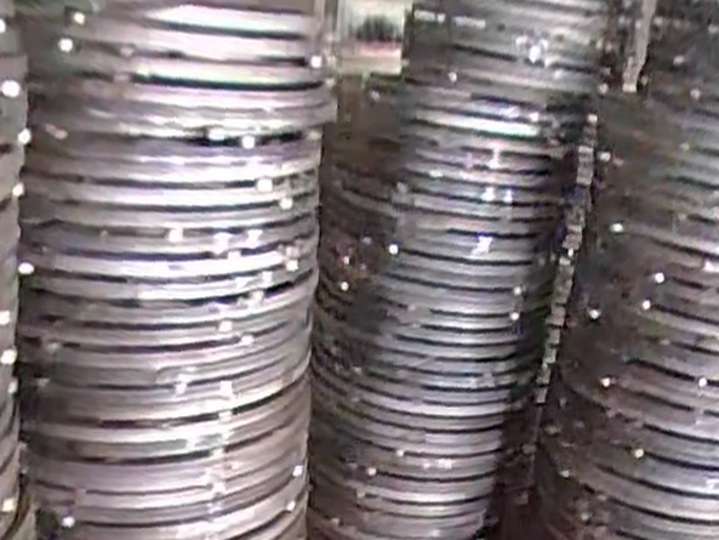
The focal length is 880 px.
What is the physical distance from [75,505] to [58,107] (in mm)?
435

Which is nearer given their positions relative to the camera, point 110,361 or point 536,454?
point 110,361

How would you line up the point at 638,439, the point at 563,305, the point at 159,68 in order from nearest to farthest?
the point at 159,68
the point at 638,439
the point at 563,305

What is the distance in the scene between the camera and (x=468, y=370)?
1.433 metres

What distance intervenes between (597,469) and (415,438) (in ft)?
1.057

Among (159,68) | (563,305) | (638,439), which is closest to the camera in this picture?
(159,68)

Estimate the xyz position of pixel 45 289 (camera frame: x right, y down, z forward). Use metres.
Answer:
(-0.327, 0.022, 0.966)

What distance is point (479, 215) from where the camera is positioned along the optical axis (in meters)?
1.356

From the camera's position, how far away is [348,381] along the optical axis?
1485mm

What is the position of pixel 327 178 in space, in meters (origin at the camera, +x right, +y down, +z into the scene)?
(-0.050, -0.150, 1.489)

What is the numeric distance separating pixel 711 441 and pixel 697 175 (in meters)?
0.384

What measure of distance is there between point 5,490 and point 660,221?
32.13 inches

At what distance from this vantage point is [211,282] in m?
0.981

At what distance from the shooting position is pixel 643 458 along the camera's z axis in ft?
4.032

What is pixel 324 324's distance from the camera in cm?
149.4

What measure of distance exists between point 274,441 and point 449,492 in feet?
1.642

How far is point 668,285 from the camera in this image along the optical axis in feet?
3.779

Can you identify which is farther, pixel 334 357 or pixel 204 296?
pixel 334 357

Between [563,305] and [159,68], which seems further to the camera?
[563,305]

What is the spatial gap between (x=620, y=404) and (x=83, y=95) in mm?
811

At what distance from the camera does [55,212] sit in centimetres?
95.8

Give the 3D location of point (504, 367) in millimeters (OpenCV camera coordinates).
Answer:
(240, 160, 1437)

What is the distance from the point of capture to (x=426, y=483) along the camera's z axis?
1476 millimetres
